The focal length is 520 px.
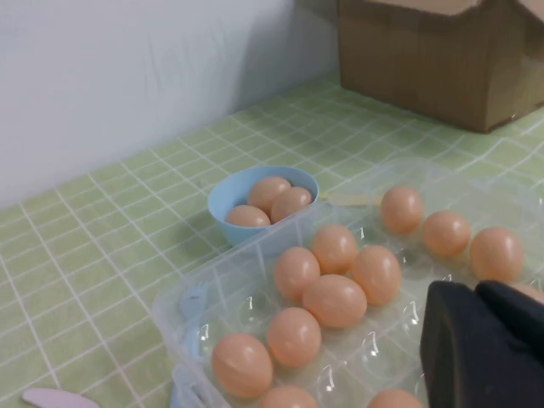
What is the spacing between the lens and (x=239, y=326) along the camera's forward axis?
0.453 metres

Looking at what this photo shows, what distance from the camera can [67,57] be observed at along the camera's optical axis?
2.261 ft

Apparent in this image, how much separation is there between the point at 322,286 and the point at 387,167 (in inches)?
7.07

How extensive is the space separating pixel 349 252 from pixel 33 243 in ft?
1.302

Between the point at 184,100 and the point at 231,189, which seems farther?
the point at 184,100

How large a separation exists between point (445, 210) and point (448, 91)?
0.857 feet

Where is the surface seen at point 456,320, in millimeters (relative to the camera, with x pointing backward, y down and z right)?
(-93, 20, 33)

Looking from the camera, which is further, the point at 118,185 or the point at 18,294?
the point at 118,185

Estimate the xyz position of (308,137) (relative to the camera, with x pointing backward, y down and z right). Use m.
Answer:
(-0.762, -0.106, 0.051)

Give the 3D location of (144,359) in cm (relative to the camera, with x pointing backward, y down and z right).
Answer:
(-45.7, 13.2, -11.4)

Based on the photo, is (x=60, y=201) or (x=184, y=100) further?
(x=184, y=100)

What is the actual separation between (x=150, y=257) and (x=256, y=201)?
135 mm

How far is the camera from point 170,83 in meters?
0.792

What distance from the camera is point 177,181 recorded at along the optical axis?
2.332 feet

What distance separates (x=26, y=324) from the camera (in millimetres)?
517

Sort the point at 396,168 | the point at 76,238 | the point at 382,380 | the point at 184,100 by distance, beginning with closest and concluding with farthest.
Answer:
the point at 382,380, the point at 396,168, the point at 76,238, the point at 184,100

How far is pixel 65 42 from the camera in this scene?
2.229ft

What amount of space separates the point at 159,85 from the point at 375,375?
0.557 metres

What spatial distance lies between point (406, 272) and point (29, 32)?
0.539 m

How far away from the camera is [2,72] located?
25.71 inches

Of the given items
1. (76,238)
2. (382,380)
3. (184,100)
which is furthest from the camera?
(184,100)

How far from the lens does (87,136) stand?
750 mm

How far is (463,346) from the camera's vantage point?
8.3cm
